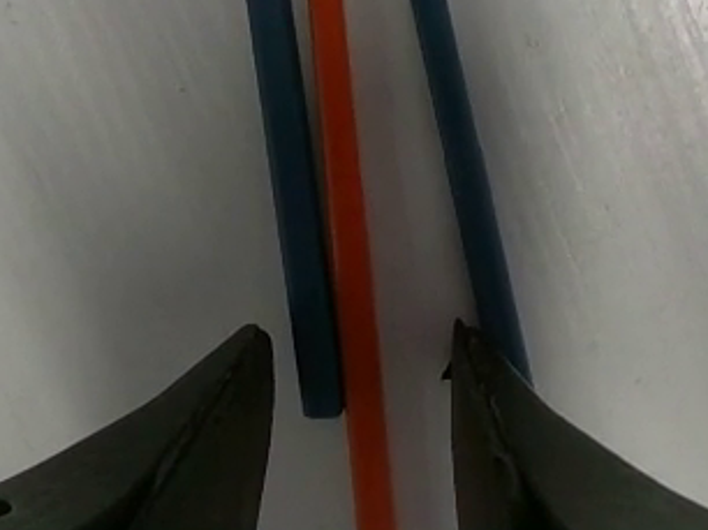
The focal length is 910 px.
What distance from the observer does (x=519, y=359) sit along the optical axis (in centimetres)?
14.5

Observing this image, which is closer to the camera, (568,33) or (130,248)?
(568,33)

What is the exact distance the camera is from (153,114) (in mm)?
144

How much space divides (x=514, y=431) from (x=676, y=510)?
0.024 metres

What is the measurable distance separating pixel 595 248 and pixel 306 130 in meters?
0.048

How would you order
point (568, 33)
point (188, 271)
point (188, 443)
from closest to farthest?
1. point (188, 443)
2. point (568, 33)
3. point (188, 271)

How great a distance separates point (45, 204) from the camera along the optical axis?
15.2cm

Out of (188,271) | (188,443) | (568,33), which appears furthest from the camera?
(188,271)

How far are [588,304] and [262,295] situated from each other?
53 millimetres

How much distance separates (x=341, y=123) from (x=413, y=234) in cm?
2.1

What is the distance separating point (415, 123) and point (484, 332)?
0.115ft

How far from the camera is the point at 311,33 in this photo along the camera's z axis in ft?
0.441

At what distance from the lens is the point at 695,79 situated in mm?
128

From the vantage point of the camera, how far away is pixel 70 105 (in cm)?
14.6

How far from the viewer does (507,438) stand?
0.311 feet

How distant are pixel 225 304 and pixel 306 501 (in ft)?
0.129

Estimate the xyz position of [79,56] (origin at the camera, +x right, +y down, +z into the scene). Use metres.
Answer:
(-0.043, -0.033, 0.143)

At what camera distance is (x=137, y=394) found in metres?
0.162

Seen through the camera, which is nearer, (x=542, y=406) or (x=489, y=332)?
(x=542, y=406)

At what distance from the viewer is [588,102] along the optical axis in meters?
0.132

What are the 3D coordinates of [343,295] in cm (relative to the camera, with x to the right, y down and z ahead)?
(-0.2, 0.5, 14.6)

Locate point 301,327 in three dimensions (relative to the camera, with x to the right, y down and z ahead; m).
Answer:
(-0.008, 0.010, 0.148)

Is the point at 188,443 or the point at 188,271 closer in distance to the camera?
the point at 188,443
